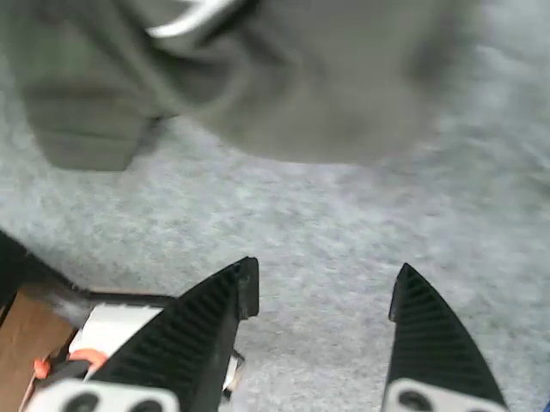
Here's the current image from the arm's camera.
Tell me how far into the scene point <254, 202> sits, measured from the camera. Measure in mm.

roughly 177 millimetres

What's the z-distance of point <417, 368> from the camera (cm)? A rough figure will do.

roughly 8 centimetres

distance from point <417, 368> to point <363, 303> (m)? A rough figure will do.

roughly 0.13 metres

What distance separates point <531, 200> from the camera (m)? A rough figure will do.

roughly 0.16 metres

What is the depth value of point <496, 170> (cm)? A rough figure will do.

roughly 15 centimetres

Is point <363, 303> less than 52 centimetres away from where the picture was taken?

yes

